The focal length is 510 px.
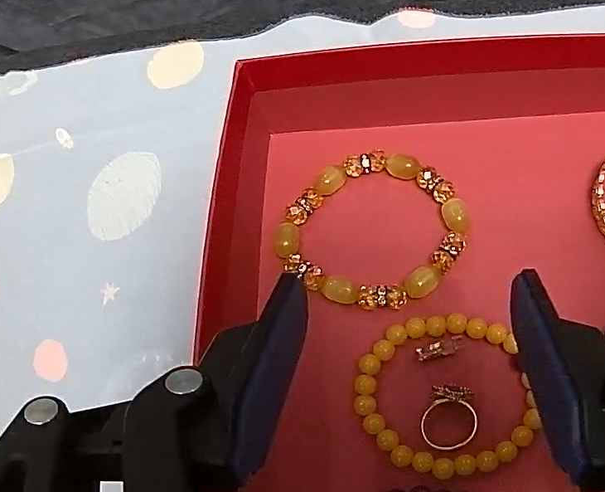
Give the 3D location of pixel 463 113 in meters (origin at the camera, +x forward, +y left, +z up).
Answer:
(0.202, -0.067, 0.055)

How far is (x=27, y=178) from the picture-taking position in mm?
251

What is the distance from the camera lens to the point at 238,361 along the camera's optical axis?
3.69 inches

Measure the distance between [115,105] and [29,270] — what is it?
3.88 inches

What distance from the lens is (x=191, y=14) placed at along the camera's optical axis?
68.2cm

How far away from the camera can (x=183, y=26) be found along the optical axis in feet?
2.303

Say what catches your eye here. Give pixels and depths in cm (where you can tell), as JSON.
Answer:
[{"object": "small earring", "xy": [441, 348], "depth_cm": 17.1}, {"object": "yellow bead bracelet", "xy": [447, 394]}]

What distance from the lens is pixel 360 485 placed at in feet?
0.531

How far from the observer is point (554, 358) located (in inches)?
3.26

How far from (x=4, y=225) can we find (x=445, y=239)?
0.222 metres

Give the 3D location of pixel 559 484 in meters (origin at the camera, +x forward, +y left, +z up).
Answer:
(0.145, -0.081, -0.086)

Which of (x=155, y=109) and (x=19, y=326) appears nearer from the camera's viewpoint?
(x=19, y=326)

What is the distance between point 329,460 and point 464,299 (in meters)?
0.076

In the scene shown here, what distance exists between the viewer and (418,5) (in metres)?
0.662

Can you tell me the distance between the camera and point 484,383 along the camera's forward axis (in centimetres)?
16.6

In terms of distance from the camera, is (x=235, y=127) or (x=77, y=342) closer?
(x=235, y=127)

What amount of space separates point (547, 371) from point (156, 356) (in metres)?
0.155

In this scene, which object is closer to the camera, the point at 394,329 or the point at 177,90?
the point at 394,329
